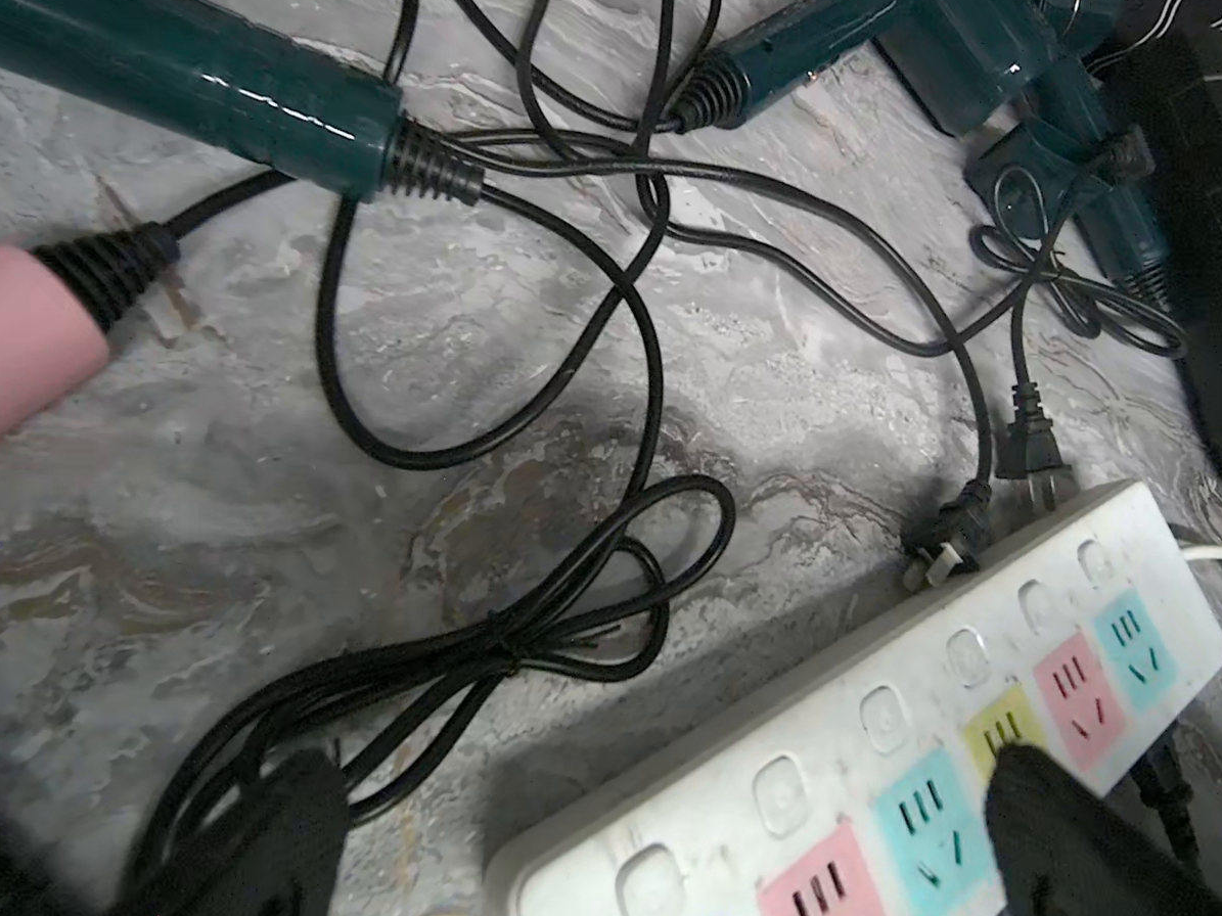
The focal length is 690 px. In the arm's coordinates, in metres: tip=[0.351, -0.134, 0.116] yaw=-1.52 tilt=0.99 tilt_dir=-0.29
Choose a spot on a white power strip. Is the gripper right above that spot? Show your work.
White power strip: at (750, 901)
Spot straight below the gripper: (488, 771)
Offset right in the picture ~ 0.060 m
Offset up in the picture ~ -0.027 m
Picture right, in the arm's axes = (cos(yaw), sin(yaw)) = (cos(-1.52), sin(-1.52)) = (0.051, -0.999)
Picture up, in the arm's axes = (-sin(yaw), cos(yaw)) = (0.999, 0.051)
Move = offset right * picture right + offset up * picture up = 0.060 * (0.051, -0.999) + (-0.027) * (0.999, 0.051) = (-0.024, -0.061) m
Goal = tip + move = (0.351, -0.134) + (-0.024, -0.061) = (0.327, -0.195) m
Distance to move = sqrt((-0.024)**2 + (-0.061)**2) = 0.066 m
Lined up (within 0.02 m)? 0.066 >= 0.02, so no
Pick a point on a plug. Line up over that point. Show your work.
Plug: at (941, 543)
Spot straight below the gripper: (488, 771)
Offset right in the picture ~ 0.155 m
Offset up in the picture ~ 0.069 m
Picture right, in the arm's axes = (cos(yaw), sin(yaw)) = (cos(-1.52), sin(-1.52)) = (0.051, -0.999)
Picture up, in the arm's axes = (-sin(yaw), cos(yaw)) = (0.999, 0.051)
Move = offset right * picture right + offset up * picture up = 0.155 * (0.051, -0.999) + 0.069 * (0.999, 0.051) = (0.077, -0.151) m
Goal = tip + move = (0.351, -0.134) + (0.077, -0.151) = (0.428, -0.285) m
Distance to move = sqrt(0.077**2 + (-0.151)**2) = 0.169 m
Lined up before moving (within 0.02 m)? 0.169 >= 0.02, so no
